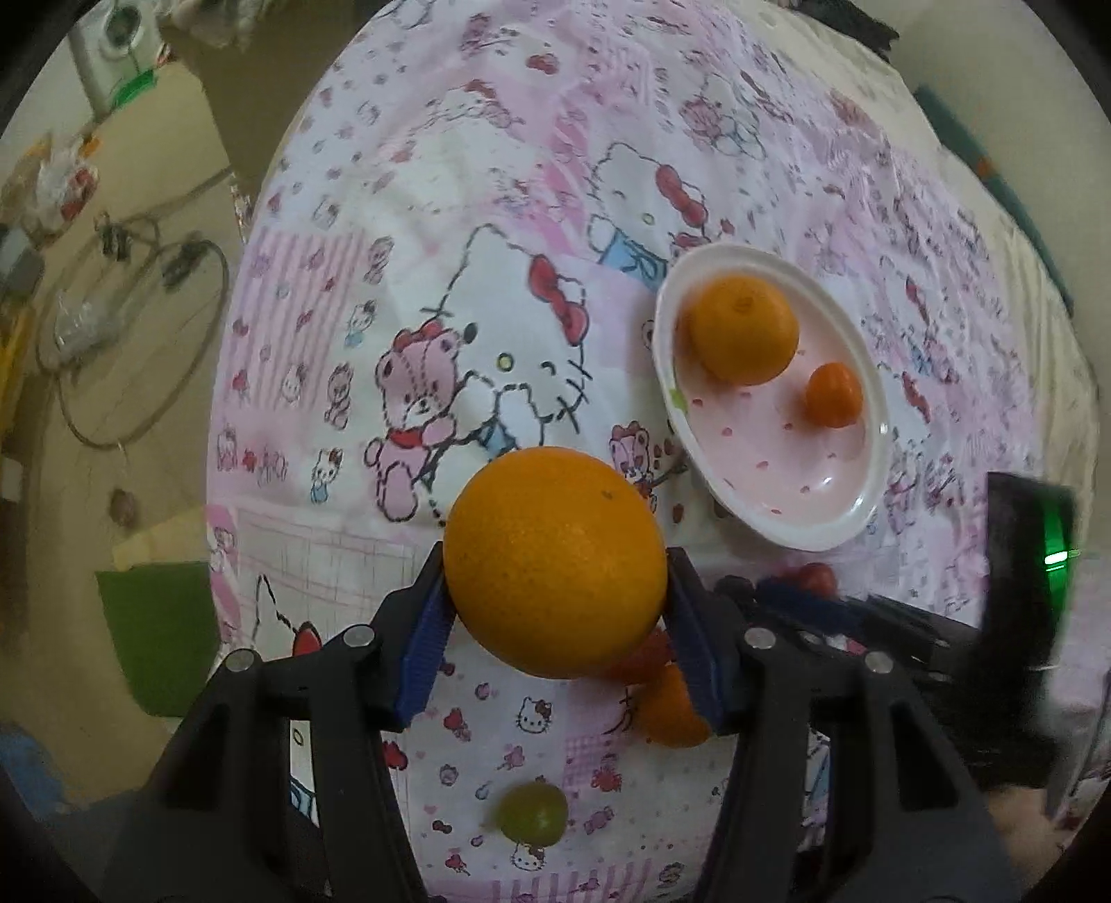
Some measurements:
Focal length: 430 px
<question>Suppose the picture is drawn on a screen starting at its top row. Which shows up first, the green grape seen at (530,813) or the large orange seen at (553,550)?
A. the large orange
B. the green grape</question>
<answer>A. the large orange</answer>
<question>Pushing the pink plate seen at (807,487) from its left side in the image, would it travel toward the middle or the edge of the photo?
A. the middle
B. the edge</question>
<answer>B. the edge</answer>
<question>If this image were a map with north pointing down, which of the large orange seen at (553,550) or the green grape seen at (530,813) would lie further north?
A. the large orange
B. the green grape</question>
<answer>B. the green grape</answer>
